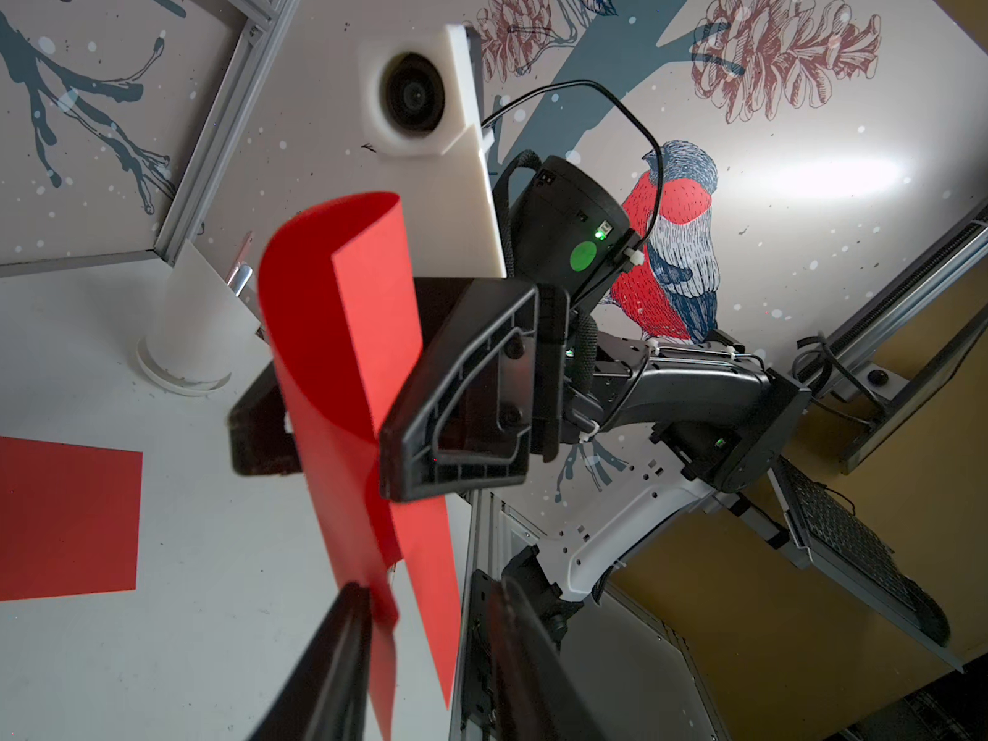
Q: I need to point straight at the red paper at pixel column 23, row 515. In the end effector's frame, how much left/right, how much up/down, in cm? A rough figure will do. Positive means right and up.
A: [-34, -18]
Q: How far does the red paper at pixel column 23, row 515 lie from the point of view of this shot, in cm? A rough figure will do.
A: 35
